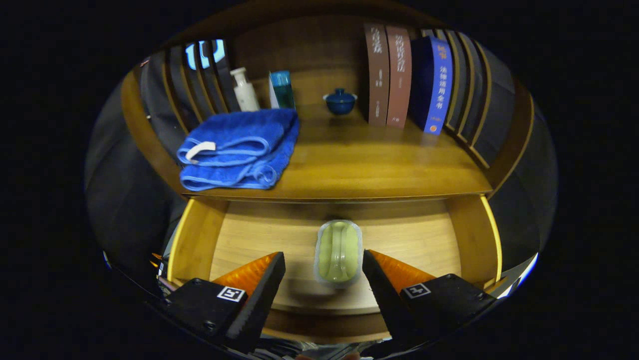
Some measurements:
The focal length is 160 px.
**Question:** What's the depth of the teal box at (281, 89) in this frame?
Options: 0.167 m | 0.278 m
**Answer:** 0.278 m

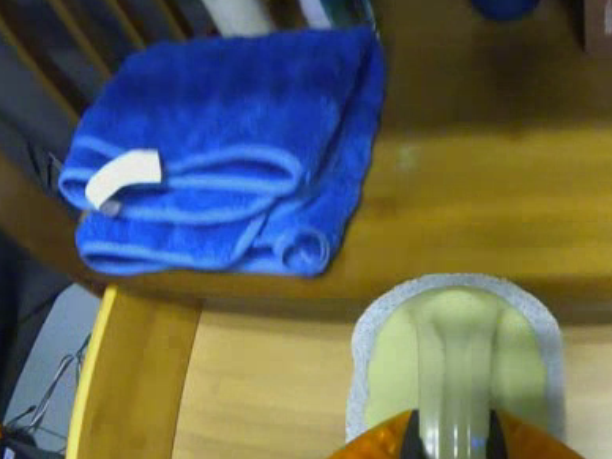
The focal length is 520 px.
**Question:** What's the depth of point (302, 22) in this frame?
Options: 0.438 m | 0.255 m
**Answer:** 0.438 m

